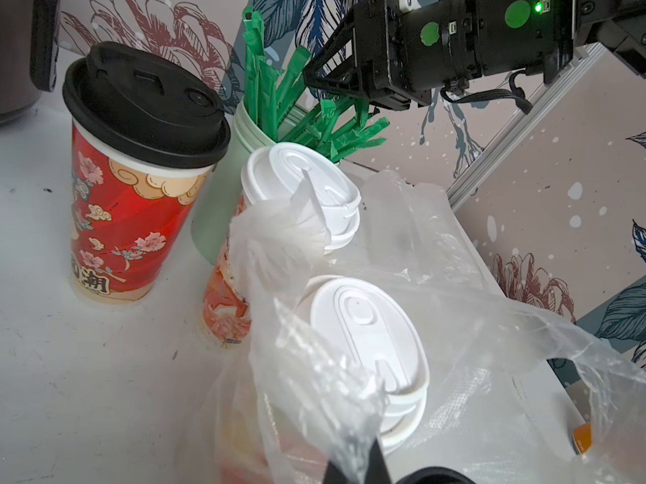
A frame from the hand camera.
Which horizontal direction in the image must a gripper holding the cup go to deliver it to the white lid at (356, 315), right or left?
right
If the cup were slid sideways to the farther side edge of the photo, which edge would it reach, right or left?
right
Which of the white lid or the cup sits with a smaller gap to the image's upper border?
the cup
